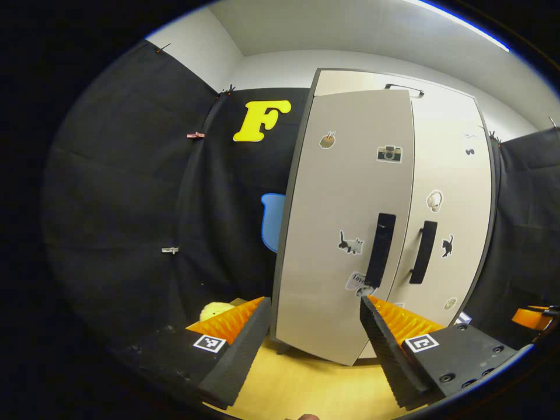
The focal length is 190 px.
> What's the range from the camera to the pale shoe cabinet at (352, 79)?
38.8 centimeters
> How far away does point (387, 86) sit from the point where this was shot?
34.1 centimeters
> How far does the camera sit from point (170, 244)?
90.3 centimeters
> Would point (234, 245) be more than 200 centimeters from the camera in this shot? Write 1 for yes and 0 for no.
0
